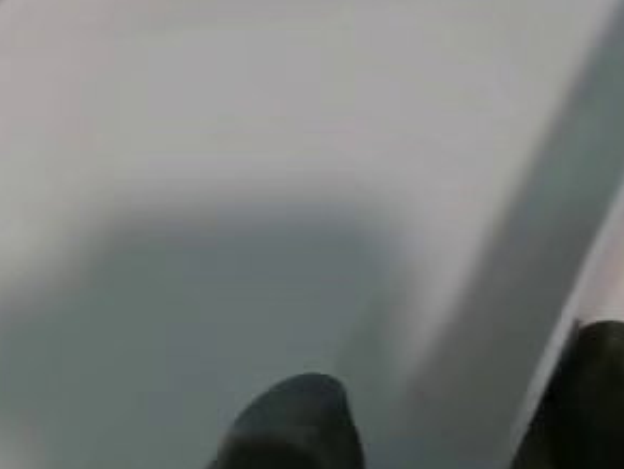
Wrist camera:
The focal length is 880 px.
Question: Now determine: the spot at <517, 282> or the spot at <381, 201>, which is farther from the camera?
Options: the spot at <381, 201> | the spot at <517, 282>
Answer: the spot at <381, 201>

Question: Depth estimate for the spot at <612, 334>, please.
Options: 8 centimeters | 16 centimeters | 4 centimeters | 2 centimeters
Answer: 8 centimeters

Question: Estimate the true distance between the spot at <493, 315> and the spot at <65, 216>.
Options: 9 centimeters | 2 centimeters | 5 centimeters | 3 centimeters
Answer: 9 centimeters

